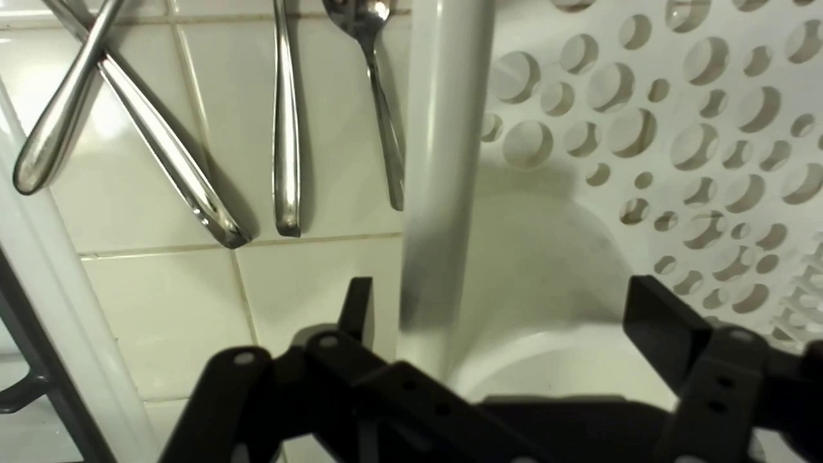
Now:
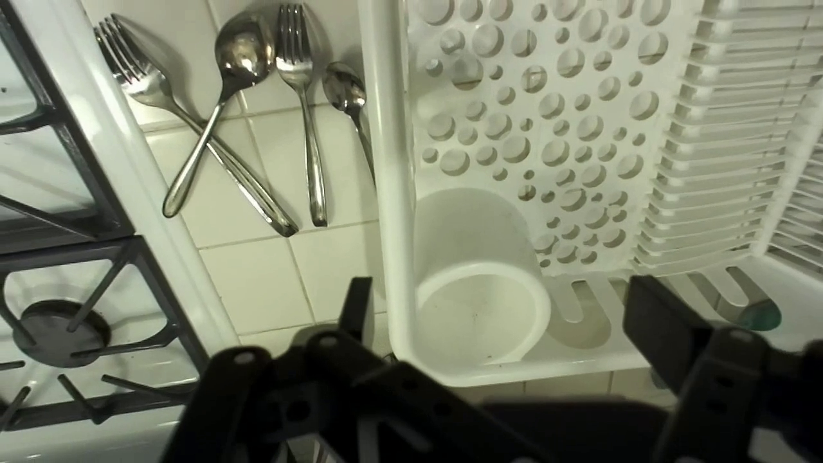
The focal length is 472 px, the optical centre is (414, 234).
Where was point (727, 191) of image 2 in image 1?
out of view
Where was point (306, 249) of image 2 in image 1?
[262, 272]
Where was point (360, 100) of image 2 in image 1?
[380, 8]
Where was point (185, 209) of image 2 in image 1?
[56, 183]
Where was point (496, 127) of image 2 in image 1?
[601, 91]
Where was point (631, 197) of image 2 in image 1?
[791, 235]
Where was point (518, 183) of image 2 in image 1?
[624, 193]
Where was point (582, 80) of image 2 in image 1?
[766, 20]
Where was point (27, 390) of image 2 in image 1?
out of view
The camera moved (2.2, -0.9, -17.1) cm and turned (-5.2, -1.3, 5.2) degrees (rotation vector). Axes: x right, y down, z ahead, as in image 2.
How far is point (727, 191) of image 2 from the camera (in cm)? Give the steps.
In image 1: out of view, so can't triangulate
Estimated depth ~ 44.2 cm
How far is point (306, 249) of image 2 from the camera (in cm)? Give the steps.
In image 1: (262, 272)
Lens distortion: small
Corrected for the turn = (262, 272) rotated by (5.2, 1.3, -5.2) degrees = (276, 242)
Shift in x = 276 - 306 = -30 px
Pixels from centre = 276 - 414 = -138 px
Depth = (focal length * move right - pixels from centre * move ahead) / shift = (472 * 2.2 - (-138) * (-17.1)) / (-30) = (1038.4 - 2359.8) / (-30) = -1321.4 / (-30) = 44.0 cm
